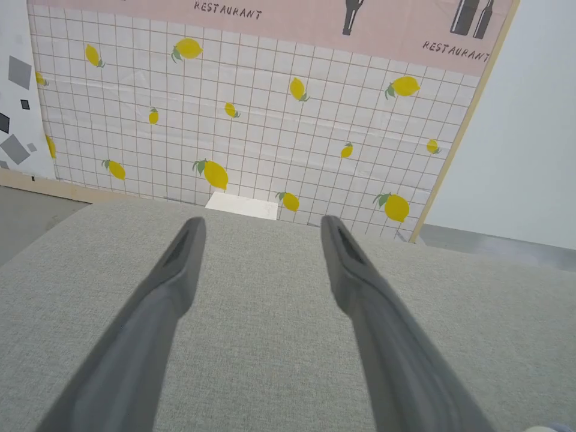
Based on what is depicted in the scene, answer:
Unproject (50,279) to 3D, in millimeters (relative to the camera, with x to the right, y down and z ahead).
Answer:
(-246, 67, 273)

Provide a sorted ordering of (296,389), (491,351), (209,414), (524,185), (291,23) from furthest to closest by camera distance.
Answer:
(524,185), (291,23), (491,351), (296,389), (209,414)

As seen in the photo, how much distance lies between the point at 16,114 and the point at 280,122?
881mm

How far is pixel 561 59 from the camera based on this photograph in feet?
3.09

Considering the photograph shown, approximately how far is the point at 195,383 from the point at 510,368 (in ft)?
0.93

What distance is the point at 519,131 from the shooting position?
1051 millimetres

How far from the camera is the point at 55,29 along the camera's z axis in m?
0.71

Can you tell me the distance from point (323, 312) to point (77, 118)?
98.8 centimetres

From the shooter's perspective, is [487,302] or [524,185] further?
[524,185]

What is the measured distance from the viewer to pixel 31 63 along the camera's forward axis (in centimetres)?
75.2

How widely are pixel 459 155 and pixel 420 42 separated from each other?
482 mm

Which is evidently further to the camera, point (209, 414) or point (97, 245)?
point (97, 245)

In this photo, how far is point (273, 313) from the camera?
0.29 m

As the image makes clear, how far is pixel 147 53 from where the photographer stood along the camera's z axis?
754mm

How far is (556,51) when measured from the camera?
931mm

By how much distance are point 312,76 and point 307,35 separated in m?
0.10

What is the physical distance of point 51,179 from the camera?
3.162 ft

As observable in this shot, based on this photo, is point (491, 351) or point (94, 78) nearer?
point (491, 351)

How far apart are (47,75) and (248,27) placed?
2.093 ft

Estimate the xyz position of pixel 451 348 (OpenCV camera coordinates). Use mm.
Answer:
(153, 125, 294)

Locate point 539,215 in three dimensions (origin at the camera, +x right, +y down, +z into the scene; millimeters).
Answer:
(966, -4, 1210)

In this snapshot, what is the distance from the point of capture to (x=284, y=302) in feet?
0.99

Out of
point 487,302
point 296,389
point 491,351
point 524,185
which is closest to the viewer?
point 296,389
